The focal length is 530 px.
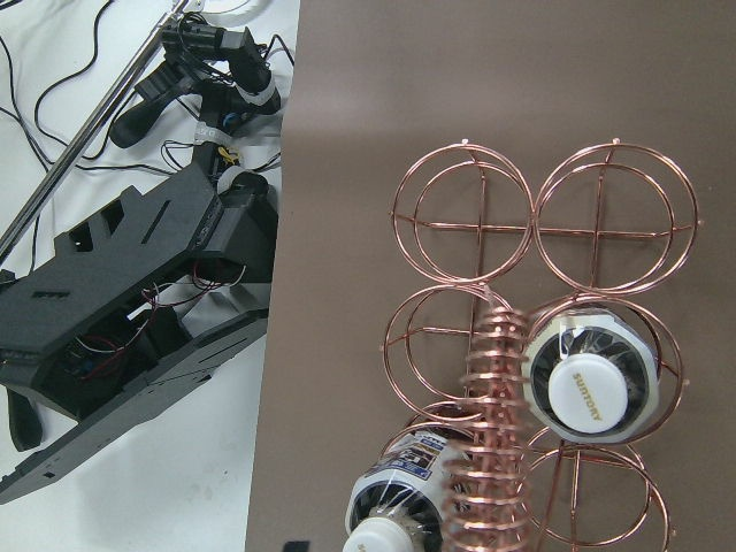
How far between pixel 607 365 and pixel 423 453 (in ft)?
0.385

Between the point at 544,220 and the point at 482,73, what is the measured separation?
13.1 cm

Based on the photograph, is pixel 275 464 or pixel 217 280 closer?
pixel 275 464

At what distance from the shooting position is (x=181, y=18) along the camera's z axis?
0.506 m

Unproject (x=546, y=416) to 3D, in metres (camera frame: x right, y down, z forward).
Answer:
(0.097, 0.075, 0.292)

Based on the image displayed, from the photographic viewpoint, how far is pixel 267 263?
52.8 cm

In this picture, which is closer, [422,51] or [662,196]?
[662,196]

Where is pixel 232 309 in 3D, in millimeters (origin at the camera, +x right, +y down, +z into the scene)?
(-154, 35, 607)

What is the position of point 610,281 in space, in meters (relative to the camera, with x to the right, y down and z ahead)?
(0.185, 0.002, 0.409)

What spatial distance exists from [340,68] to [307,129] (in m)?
0.061

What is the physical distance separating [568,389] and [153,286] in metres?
0.432

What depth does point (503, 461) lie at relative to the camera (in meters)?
0.298

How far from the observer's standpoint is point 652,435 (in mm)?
401

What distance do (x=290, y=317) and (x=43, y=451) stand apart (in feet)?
0.925

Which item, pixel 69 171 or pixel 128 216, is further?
pixel 69 171

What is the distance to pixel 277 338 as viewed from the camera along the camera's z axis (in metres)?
0.492

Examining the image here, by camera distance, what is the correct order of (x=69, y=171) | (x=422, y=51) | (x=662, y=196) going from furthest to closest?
(x=69, y=171) → (x=422, y=51) → (x=662, y=196)

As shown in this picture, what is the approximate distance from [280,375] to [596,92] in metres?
0.355

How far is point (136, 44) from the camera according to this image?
668 mm

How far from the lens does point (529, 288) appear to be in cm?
42.7

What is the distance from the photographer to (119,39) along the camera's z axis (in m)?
0.676

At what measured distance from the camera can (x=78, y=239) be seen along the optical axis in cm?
55.7

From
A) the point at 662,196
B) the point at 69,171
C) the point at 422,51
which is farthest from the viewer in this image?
the point at 69,171
